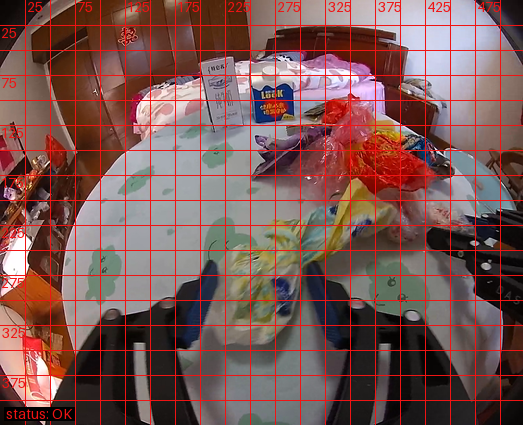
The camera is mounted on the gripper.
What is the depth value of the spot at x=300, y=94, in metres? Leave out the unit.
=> 1.005
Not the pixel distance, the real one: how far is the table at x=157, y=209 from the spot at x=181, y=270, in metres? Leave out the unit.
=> 0.088
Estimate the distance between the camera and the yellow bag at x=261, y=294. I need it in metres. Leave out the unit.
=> 0.098
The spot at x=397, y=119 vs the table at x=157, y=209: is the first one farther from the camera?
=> yes
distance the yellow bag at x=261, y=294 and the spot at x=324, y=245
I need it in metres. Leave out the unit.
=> 0.046
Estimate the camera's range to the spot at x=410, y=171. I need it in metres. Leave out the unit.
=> 0.111
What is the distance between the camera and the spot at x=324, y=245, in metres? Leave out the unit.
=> 0.114
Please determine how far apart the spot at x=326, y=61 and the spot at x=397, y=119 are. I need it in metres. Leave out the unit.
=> 0.886
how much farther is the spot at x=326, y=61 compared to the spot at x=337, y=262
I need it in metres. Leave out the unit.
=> 1.319
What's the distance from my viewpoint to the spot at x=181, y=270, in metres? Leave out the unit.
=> 0.144
